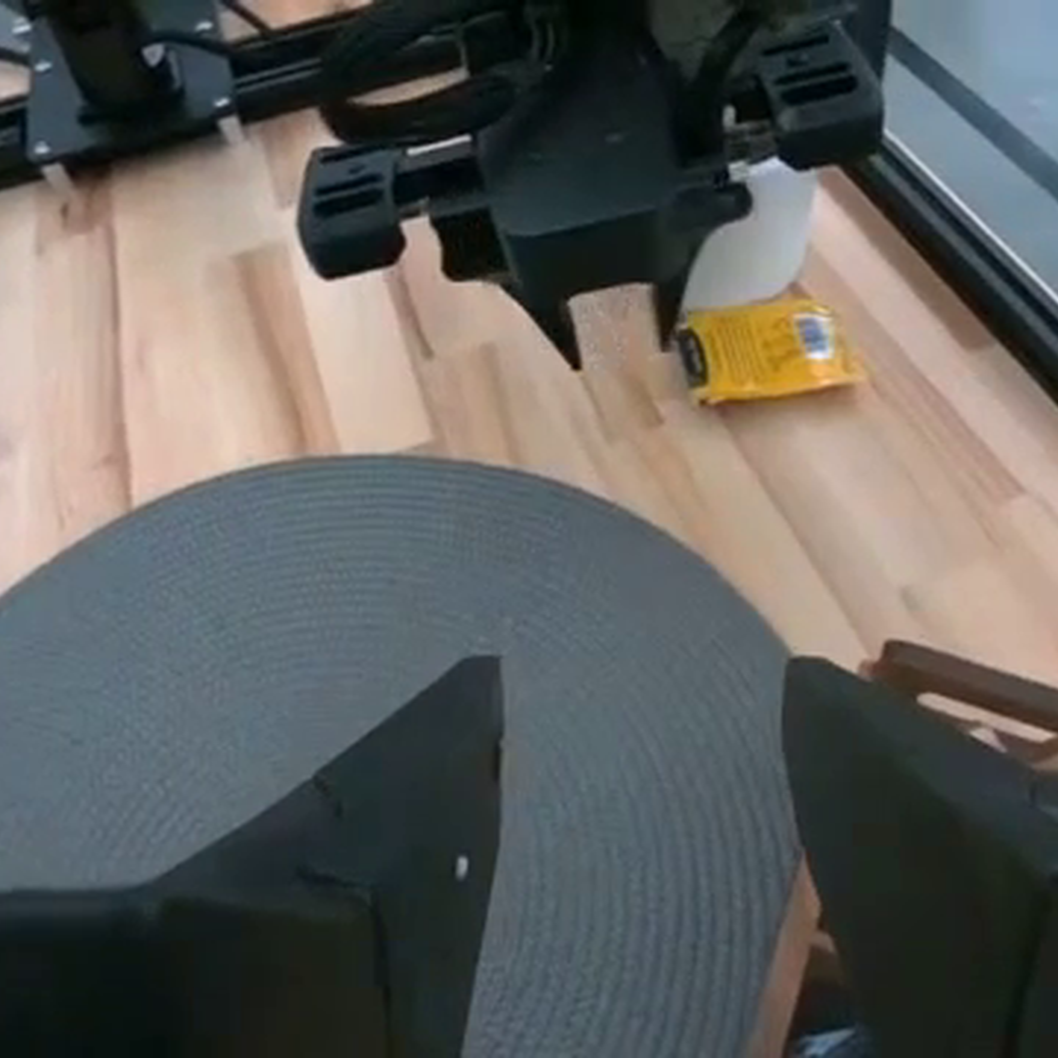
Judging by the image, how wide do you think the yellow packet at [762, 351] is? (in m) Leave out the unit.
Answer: 0.073
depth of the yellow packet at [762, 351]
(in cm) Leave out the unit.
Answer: 42.1
